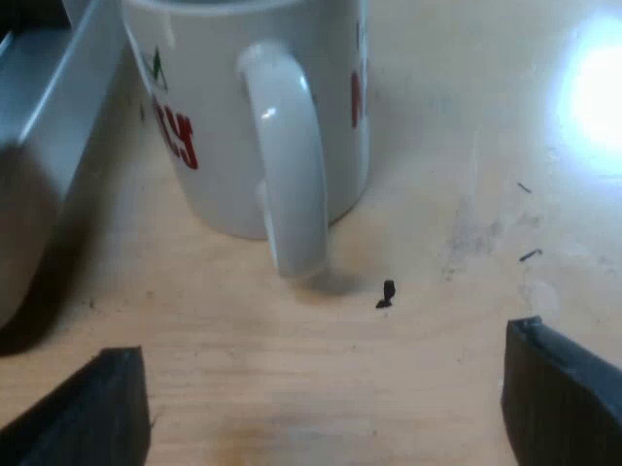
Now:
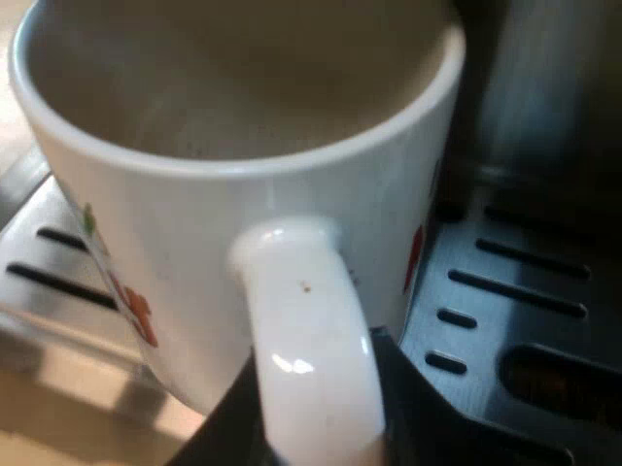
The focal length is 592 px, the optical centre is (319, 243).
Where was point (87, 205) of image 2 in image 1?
moved
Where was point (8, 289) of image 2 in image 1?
out of view
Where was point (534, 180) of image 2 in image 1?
out of view
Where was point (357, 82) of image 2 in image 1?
out of view
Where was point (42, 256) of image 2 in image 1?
out of view
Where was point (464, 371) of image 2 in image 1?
out of view
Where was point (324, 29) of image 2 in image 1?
out of view
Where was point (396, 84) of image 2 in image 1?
out of view
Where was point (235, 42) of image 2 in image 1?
out of view
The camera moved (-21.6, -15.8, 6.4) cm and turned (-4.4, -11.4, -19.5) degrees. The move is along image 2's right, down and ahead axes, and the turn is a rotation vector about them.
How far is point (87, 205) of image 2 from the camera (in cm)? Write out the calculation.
In image 1: it moved, so can't triangulate
Depth by eye ≈ 10.6 cm
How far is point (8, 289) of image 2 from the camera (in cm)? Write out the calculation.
In image 1: out of view, so can't triangulate
Depth by eye ≈ 19.1 cm
